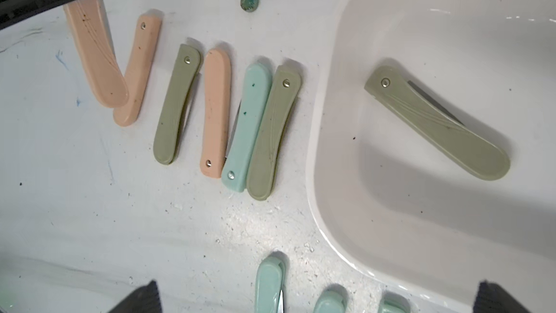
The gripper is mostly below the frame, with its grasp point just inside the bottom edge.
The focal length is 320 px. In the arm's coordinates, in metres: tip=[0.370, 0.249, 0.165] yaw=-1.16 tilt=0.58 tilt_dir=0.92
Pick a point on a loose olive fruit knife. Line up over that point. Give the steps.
Loose olive fruit knife: pixel (438, 123)
Going straight down, the gripper lands at: (380, 203)
Offset right in the picture ≈ 0.040 m
Offset up in the picture ≈ 0.054 m
Picture right, in the arm's axes = (cos(yaw), sin(yaw)) = (cos(-1.16), sin(-1.16)) = (0.399, -0.917)
Picture up, in the arm's axes = (-sin(yaw), cos(yaw)) = (0.917, 0.399)
Move = offset right × picture right + offset up × picture up = 0.040 × (0.399, -0.917) + 0.054 × (0.917, 0.399) = (0.065, -0.015) m
Goal = tip + move = (0.370, 0.249) + (0.065, -0.015) = (0.435, 0.234) m
Length of the move = √(0.065² + (-0.015)²) = 0.067 m
Lined up to begin with (within 0.02 m)? 0.067 ≥ 0.02, so no
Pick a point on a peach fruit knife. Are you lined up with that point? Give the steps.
Peach fruit knife: pixel (95, 56)
Going straight down, the gripper lands at: (380, 203)
Offset right in the picture ≈ -0.187 m
Offset up in the picture ≈ 0.096 m
Picture right, in the arm's axes = (cos(yaw), sin(yaw)) = (cos(-1.16), sin(-1.16)) = (0.399, -0.917)
Picture up, in the arm's axes = (-sin(yaw), cos(yaw)) = (0.917, 0.399)
Move = offset right × picture right + offset up × picture up = -0.187 × (0.399, -0.917) + 0.096 × (0.917, 0.399) = (0.013, 0.210) m
Goal = tip + move = (0.370, 0.249) + (0.013, 0.210) = (0.383, 0.459) m
Length of the move = √(0.013² + 0.210²) = 0.210 m
Lined up (within 0.02 m)? 0.210 ≥ 0.02, so no
